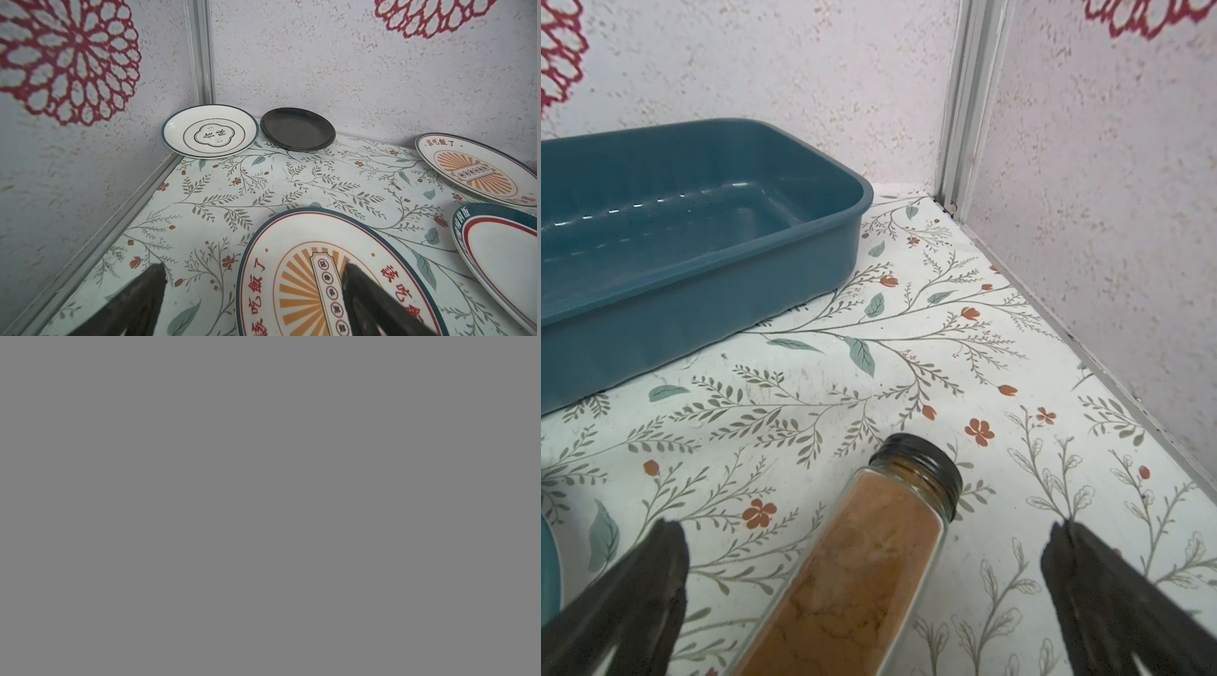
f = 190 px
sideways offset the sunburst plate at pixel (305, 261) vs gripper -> Right 59mm.
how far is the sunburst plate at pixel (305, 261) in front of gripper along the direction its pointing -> 76mm.
